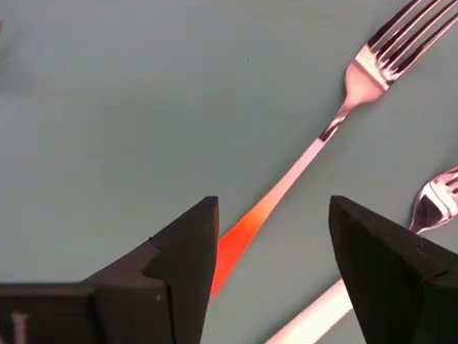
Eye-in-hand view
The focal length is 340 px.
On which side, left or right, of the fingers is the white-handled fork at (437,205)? Right
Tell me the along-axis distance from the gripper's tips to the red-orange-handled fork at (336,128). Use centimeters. 6.1 cm
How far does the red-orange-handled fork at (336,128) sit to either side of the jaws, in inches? Right 1.2 in
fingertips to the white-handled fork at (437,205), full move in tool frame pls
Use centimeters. Right 8.5 cm / down 2.7 cm / forward 5.4 cm
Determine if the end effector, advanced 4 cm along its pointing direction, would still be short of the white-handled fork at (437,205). Yes
